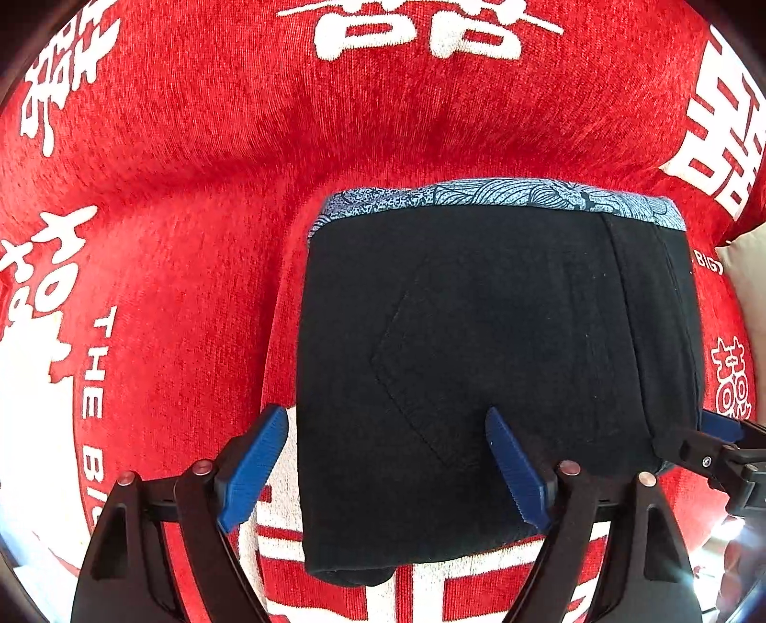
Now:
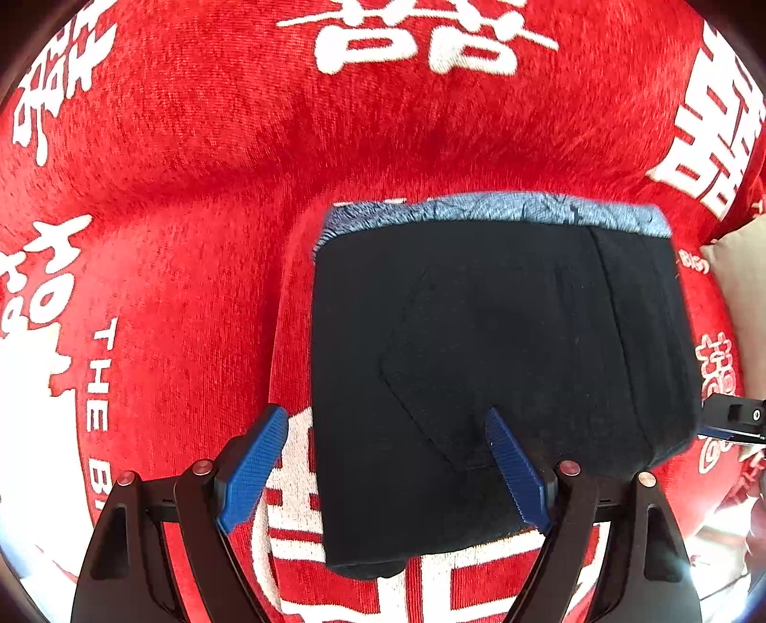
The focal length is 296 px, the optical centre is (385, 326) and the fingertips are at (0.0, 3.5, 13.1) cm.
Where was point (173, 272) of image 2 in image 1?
[172, 262]
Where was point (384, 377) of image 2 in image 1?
[375, 370]
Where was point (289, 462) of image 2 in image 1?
[281, 458]
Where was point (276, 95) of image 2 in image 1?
[276, 82]
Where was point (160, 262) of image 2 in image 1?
[160, 252]
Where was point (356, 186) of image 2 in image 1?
[360, 176]
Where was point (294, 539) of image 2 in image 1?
[282, 538]
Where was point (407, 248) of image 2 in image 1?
[404, 234]
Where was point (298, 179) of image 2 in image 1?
[300, 169]
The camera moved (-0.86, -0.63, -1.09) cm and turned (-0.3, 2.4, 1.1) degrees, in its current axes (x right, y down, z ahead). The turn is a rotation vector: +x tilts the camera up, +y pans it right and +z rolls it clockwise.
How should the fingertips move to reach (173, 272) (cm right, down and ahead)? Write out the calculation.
In image 1: (172, 262)
Lens distortion: too large to triangulate
Estimated depth ≈ 20.8 cm
Right of the camera ≈ -18.6 cm
Down from the camera ≈ -4.7 cm
Offset = (right, down, depth) - fingertips = (-18.6, -4.7, 20.8) - (0.0, 3.5, 13.1) = (-18.6, -8.2, 7.7) cm
Between the fingers? no
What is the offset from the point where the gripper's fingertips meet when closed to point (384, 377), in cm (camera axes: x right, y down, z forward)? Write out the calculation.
In image 1: (375, 370)
Lens distortion: small
Without the rotation = (375, 370) rotated by (0.3, -2.4, -1.1) degrees = (363, 369)
Shift in x = 363 - 384 = -21 px
Pixels from centre = 363 - 385 = -22 px
Depth = (focal length · move right - pixels from centre · move ahead) / shift = (296 · (-0.86) - (-22) · (-1.09)) / (-21) = (-254.56 - 23.98) / (-21) = -278.54 / (-21) = 13.3 cm
Right of the camera = (x - centre x) · depth / focal length = (384 - 385) · 13.3 / 296 = 0.0 cm
Down from the camera = (y - centre y) · depth / focal length = (377 - 326) · 13.3 / 296 = 2.3 cm
Offset = (right, down, depth) - fingertips = (0.0, 2.3, 13.3) - (0.0, 3.5, 13.1) = (0.0, -1.2, 0.2) cm
Between the fingers? maybe
